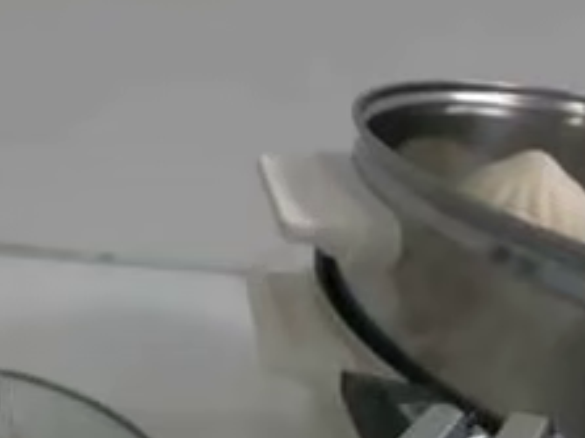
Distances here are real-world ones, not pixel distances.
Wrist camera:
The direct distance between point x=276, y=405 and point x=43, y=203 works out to 25.7 cm.
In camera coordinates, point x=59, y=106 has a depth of 65.2 cm.
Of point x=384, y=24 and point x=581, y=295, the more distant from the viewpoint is point x=384, y=24.
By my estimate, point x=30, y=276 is 65.0 cm from the camera.
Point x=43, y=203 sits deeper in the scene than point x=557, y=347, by 38.9 cm.
